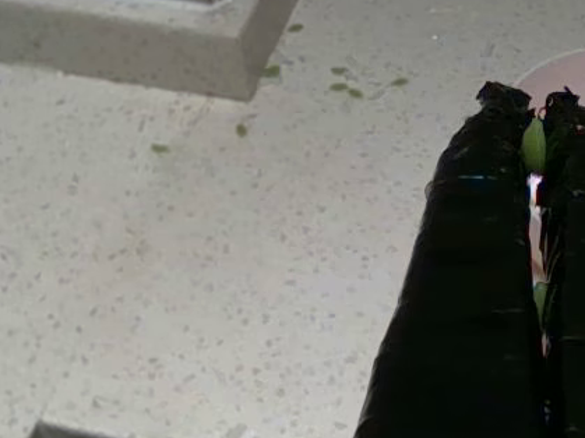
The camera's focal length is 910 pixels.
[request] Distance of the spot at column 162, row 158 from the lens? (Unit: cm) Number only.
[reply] 41.8
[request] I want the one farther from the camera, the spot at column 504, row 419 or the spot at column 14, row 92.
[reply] spot at column 14, row 92
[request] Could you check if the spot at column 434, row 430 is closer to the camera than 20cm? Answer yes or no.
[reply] Yes
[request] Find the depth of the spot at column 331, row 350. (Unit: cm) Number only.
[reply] 34.9
